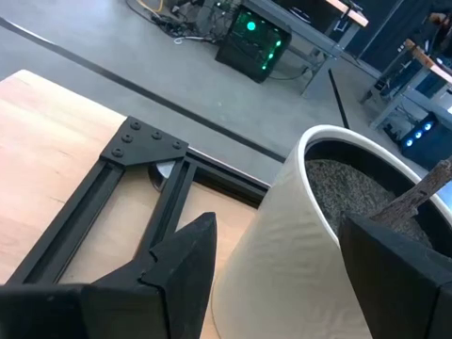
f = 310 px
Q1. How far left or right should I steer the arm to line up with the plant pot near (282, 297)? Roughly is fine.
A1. right: 6 mm

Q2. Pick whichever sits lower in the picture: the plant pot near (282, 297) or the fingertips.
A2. the plant pot near (282, 297)

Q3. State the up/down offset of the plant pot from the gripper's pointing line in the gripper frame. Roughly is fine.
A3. down: 51 mm

